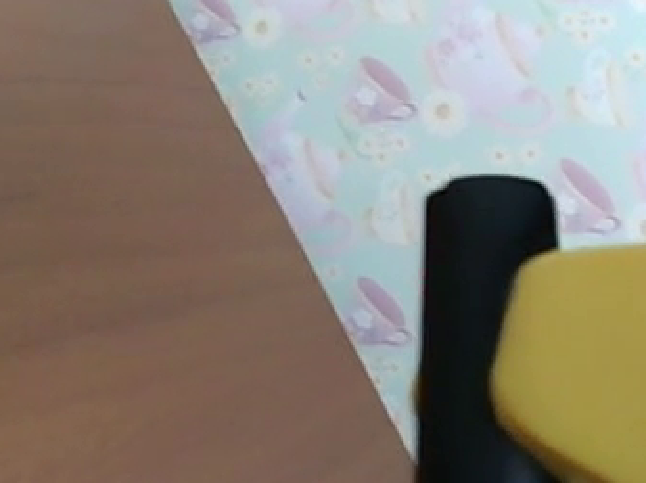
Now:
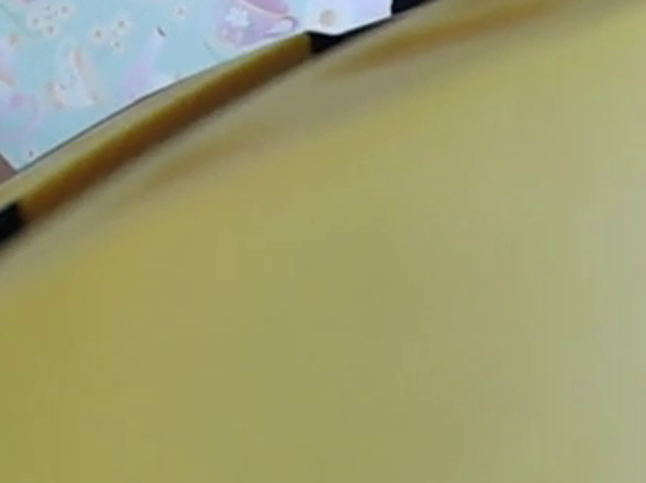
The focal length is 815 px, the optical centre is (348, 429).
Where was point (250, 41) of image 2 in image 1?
[575, 230]
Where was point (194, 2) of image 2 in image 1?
[527, 176]
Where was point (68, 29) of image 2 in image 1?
[398, 163]
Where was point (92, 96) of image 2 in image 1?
[408, 237]
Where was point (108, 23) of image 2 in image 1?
[439, 170]
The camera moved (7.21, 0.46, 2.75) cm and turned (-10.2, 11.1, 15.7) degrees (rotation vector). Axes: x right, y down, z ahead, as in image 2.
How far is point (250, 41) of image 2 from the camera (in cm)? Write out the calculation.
Same point in image 1: (575, 230)
Lens distortion: too large to triangulate
Depth by eye: about 56.6 cm
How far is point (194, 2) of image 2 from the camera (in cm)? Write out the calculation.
Same point in image 1: (527, 176)
Lens distortion: too large to triangulate
Depth by eye: about 55.5 cm
